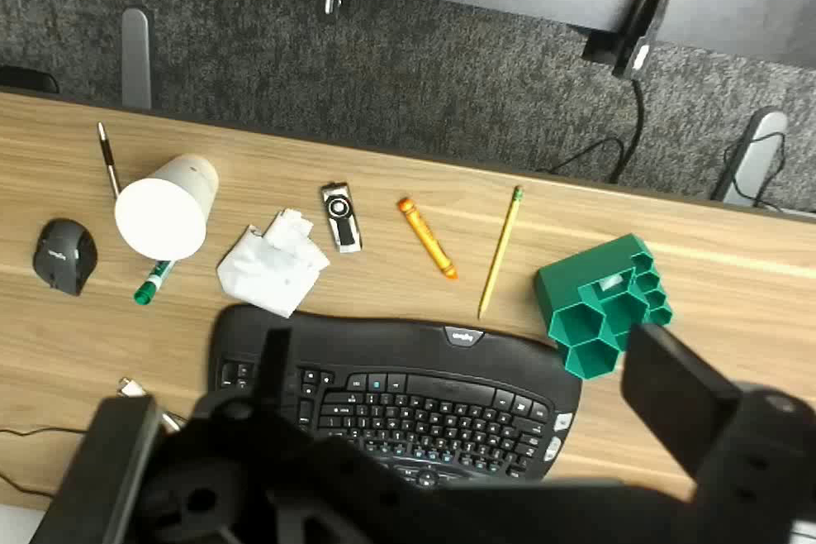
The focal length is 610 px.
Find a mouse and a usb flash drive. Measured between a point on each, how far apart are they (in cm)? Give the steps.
Mouse: pixel (65, 256), depth ≈ 70.6 cm
Usb flash drive: pixel (343, 217), depth ≈ 67.8 cm
Offset in the image plane ≈ 32.6 cm
Depth offset = 70.6 - 67.8 = 2.8 cm
Distance = √(offset in the image plane² + depth offset²) = √(32.6² + 2.8²) = 32.7 cm
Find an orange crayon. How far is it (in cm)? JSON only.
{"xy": [428, 239], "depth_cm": 67.8}
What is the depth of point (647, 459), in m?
0.843
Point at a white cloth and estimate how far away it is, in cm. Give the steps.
Location: (272, 264)
Edges: (242, 236), (311, 290)
Span in the image = √((311 - 242)² + (290 - 236)²) = 88 px
True span ≈ 10.3 cm
Distance from the camera = focal length · true span / span in the image = 610 · 10.3 / 88 = 71.4 cm
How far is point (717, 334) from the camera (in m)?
0.720
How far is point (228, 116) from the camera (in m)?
1.355
